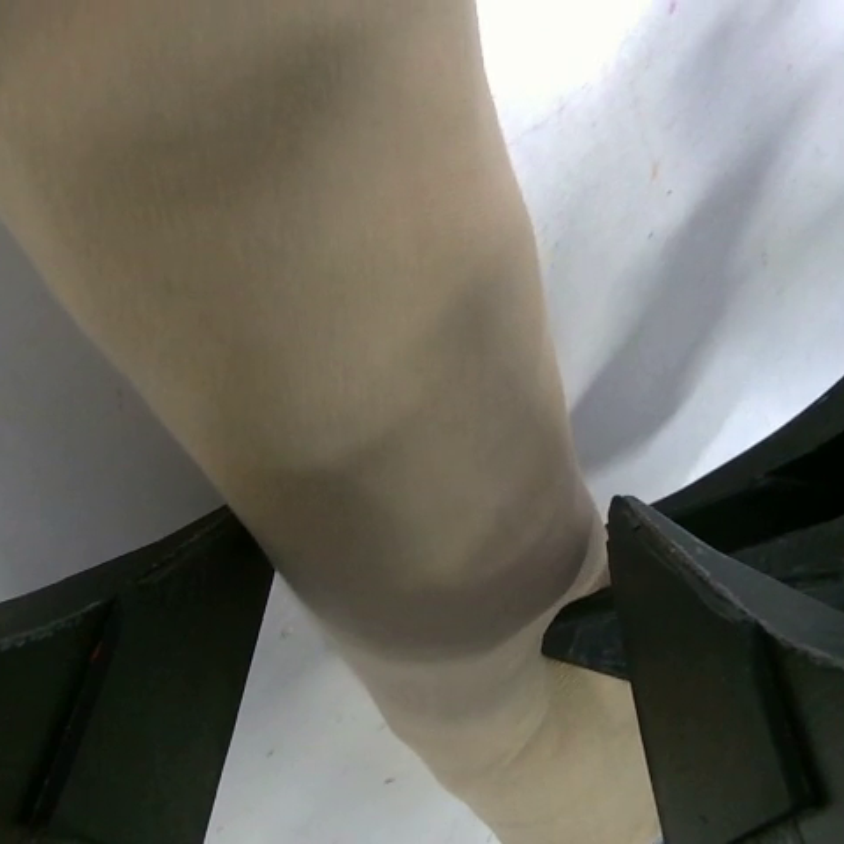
- the tan cloth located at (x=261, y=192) horizontal side vs hand: Left
